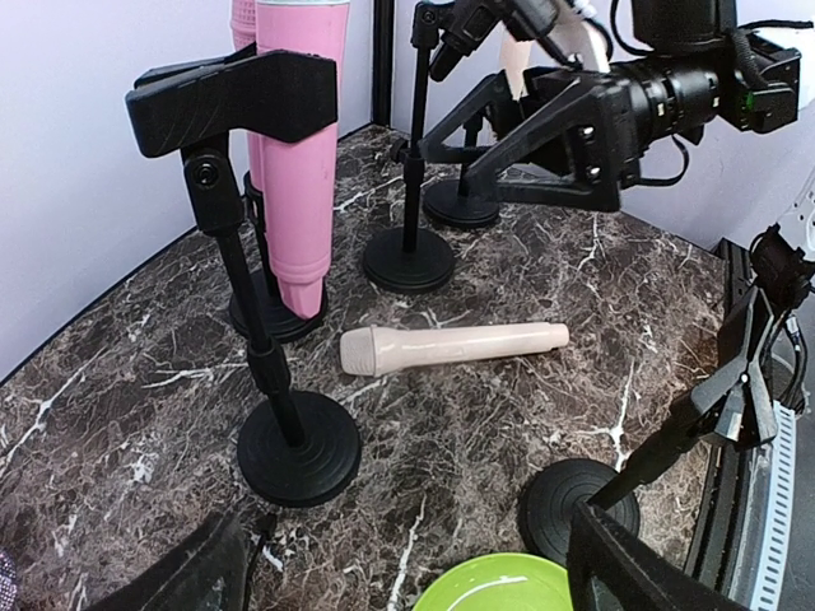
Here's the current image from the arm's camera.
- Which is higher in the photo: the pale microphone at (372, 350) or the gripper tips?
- In the photo, the pale microphone at (372, 350) appears higher than the gripper tips.
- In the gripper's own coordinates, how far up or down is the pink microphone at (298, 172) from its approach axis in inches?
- To line the gripper up with the pink microphone at (298, 172) in its own frame, it must move 2.7 inches up.
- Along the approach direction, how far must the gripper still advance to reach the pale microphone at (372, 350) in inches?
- Ignoring sideways offset, the pale microphone at (372, 350) is ahead of the fingertips along the tool axis by 10.9 inches.
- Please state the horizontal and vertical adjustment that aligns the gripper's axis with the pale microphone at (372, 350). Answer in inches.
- To center the pale microphone at (372, 350) on the tool axis, the gripper moves 1.0 inches left and 4.2 inches down.
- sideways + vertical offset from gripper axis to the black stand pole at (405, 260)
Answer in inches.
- The alignment correction needed for the black stand pole at (405, 260) in the gripper's frame is 0.2 inches right and 2.8 inches down.
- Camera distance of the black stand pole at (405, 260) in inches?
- The distance between the camera and the black stand pole at (405, 260) comes out to 20.3 inches.
